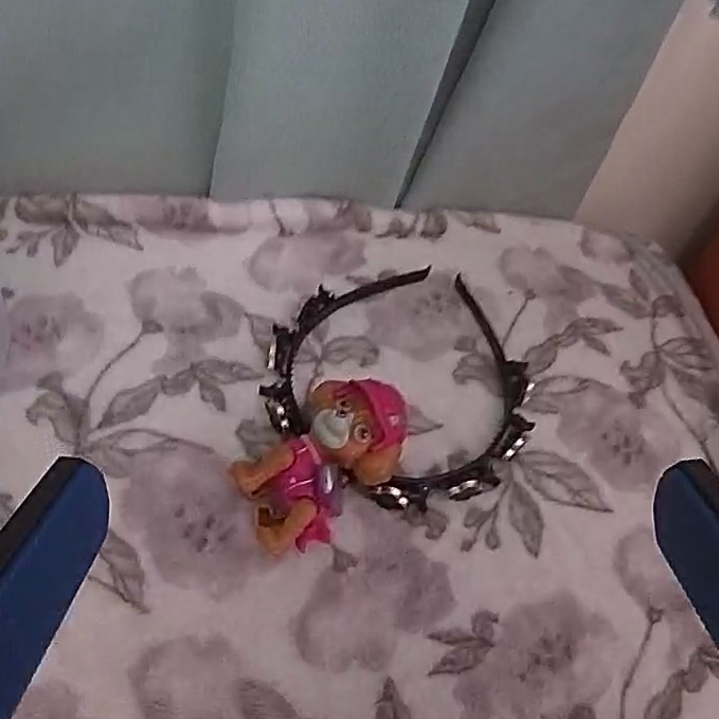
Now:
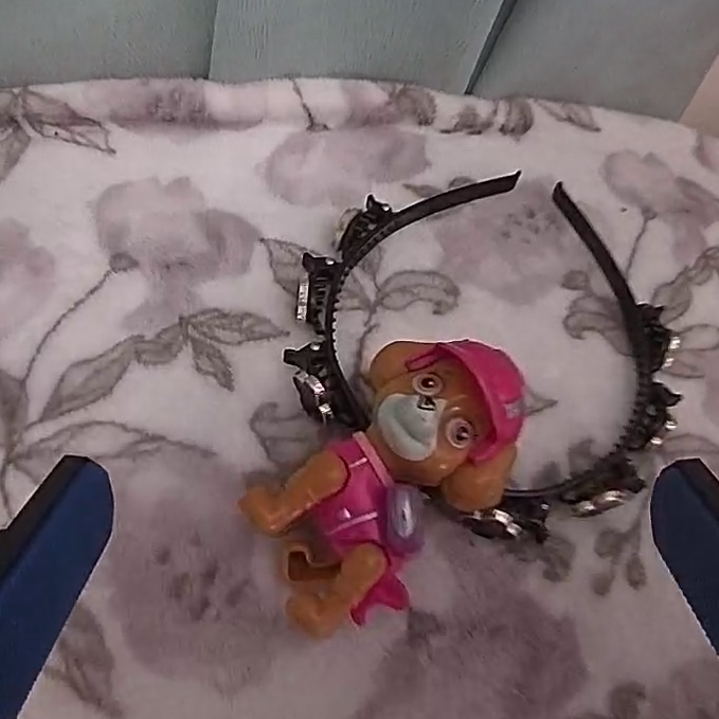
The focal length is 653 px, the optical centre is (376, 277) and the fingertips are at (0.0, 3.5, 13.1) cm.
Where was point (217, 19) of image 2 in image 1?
[217, 152]
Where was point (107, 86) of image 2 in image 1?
[136, 199]
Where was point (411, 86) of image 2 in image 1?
[354, 203]
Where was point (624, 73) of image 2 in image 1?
[518, 187]
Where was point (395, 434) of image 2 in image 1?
[323, 434]
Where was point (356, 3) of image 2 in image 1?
[315, 143]
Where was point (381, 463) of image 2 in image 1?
[316, 452]
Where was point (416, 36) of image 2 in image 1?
[358, 166]
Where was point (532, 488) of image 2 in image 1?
[419, 477]
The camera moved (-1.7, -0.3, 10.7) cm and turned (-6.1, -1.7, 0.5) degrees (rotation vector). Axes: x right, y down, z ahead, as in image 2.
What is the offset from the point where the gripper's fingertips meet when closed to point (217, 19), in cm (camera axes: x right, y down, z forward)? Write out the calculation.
Same point in image 1: (217, 152)
Lens distortion: too large to triangulate
Depth by eye ≈ 22.4 cm
Right of the camera ≈ -5.9 cm
Down from the camera ≈ -9.6 cm
Offset = (right, down, depth) - fingertips = (-5.9, -9.6, 22.4) - (0.0, 3.5, 13.1) = (-5.9, -13.1, 9.3) cm
Would closing now pinch that exact spot? no
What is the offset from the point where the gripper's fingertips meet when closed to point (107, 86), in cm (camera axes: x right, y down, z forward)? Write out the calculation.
Same point in image 1: (136, 199)
Lens distortion: too large to triangulate
Depth by eye ≈ 24.6 cm
Right of the camera ≈ -11.1 cm
Down from the camera ≈ -7.9 cm
Offset = (right, down, depth) - fingertips = (-11.1, -7.9, 24.6) - (0.0, 3.5, 13.1) = (-11.1, -11.4, 11.5) cm
Would closing now pinch that exact spot? no
